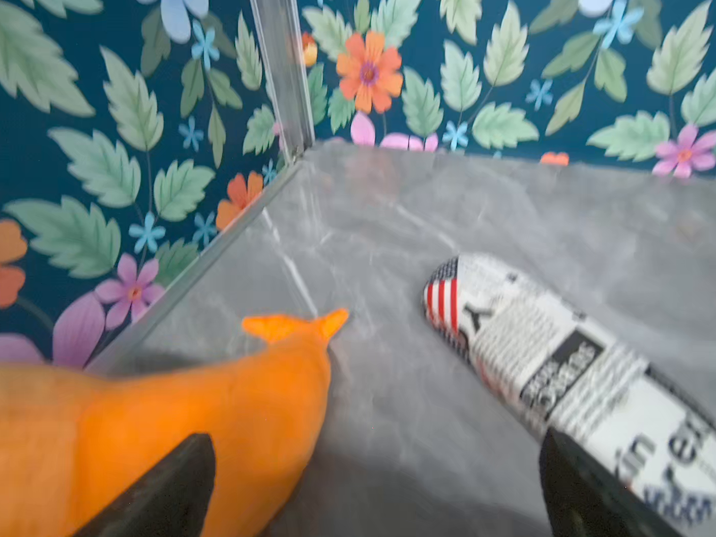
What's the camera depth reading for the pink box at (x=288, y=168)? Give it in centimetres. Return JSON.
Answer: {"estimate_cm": null}
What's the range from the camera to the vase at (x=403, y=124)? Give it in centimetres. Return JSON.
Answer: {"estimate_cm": null}
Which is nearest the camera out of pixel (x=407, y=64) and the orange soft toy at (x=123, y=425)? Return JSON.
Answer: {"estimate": "orange soft toy at (x=123, y=425)"}
